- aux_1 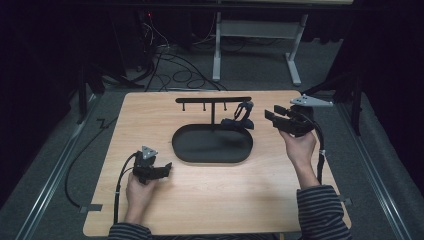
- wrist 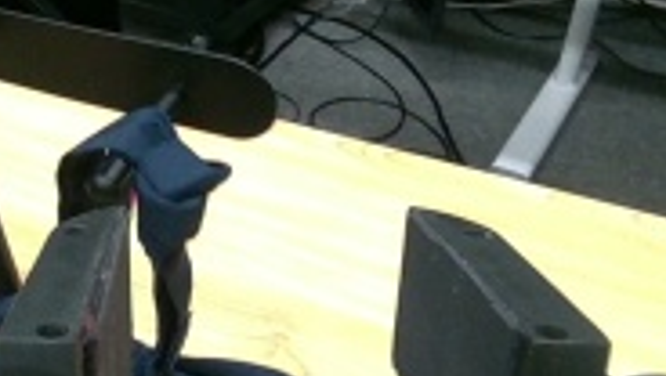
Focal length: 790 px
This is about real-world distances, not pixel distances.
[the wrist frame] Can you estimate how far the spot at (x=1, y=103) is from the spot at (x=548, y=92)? In the real scene, the spot at (x=548, y=92) and the spot at (x=1, y=103) are separated by 1331 mm, point to point.
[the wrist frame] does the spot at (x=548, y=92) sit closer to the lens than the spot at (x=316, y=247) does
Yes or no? no
